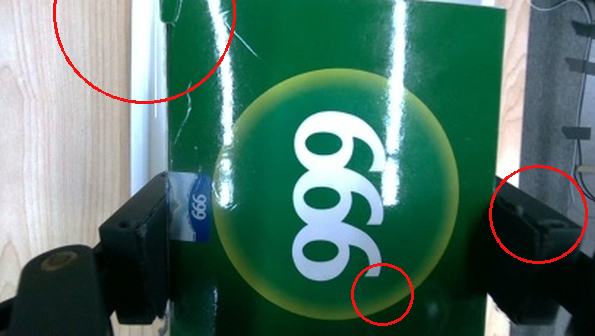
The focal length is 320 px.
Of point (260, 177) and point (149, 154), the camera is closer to point (260, 177).
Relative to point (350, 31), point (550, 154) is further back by 1088 mm.
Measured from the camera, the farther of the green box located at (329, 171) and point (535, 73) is point (535, 73).
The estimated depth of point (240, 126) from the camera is 71 mm.
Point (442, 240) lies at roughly 77 mm from the camera.
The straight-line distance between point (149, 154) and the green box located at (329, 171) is 219 mm.
